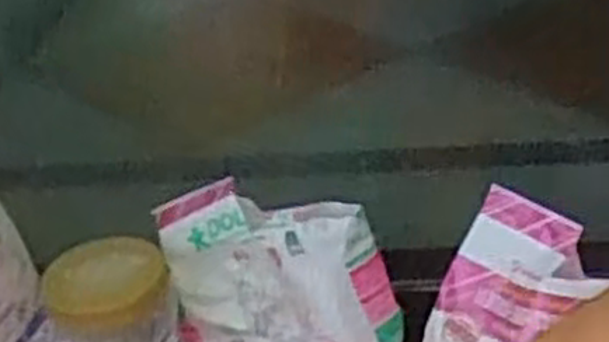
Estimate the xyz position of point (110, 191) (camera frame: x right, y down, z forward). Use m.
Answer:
(-0.229, 0.024, 1.266)

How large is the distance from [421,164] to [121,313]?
1.661ft

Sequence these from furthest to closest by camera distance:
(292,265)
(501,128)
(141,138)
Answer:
(501,128) → (141,138) → (292,265)

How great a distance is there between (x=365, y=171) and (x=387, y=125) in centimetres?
45.5

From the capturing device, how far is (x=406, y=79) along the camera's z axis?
5.080ft

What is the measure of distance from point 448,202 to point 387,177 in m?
0.076

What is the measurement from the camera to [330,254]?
77.1cm

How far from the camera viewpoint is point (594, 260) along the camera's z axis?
855mm

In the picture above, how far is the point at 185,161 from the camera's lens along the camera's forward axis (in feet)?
4.192

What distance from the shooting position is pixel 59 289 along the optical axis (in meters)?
0.813

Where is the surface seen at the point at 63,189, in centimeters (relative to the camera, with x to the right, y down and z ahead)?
(-28.4, 2.3, 127.4)

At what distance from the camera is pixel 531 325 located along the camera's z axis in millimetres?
758

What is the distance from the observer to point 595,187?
114.7 centimetres

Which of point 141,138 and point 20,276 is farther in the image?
point 141,138

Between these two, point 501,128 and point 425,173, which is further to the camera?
point 501,128

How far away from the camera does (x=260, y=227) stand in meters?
0.814

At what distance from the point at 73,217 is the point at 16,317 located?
45.8 centimetres

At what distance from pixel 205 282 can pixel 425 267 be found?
7.72 inches

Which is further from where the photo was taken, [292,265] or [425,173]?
[425,173]

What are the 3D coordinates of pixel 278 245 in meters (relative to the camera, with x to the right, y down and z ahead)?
(-0.019, 0.056, 0.793)

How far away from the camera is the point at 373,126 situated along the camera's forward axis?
165.0 centimetres

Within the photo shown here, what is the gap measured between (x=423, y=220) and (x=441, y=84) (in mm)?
414

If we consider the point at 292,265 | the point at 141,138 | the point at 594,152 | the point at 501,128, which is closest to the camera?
the point at 292,265
